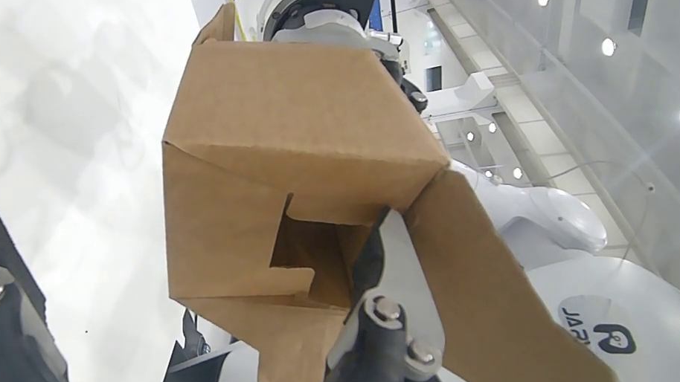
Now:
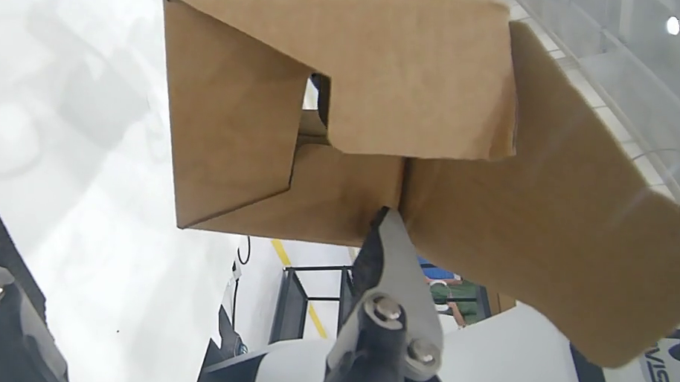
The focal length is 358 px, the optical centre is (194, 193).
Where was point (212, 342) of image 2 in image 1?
[177, 343]
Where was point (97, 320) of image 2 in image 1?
[64, 322]
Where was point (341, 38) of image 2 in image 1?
moved
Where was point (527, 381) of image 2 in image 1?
hidden
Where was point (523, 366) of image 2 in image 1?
hidden
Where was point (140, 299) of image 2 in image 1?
[107, 301]
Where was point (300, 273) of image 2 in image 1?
hidden
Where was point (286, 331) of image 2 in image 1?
hidden
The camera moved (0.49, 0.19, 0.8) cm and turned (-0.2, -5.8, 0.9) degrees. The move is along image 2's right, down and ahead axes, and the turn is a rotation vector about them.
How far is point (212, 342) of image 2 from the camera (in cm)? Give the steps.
Same point in image 1: (177, 343)
Lens distortion: small
With the camera's turn undone = (177, 343) rotated by (0.2, 5.8, -0.9) degrees = (216, 342)
Disparity in x = 216 − 212 = 4 px, too small to triangulate
Depth by eye ≈ 91.8 cm
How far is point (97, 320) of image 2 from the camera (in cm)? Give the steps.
Same point in image 1: (64, 322)
Lens distortion: small
With the camera's turn undone = (64, 322) rotated by (0.2, 5.8, -0.9) degrees = (106, 318)
Disparity in x = 106 − 97 = 9 px, too small to triangulate
Depth by eye ≈ 32.4 cm
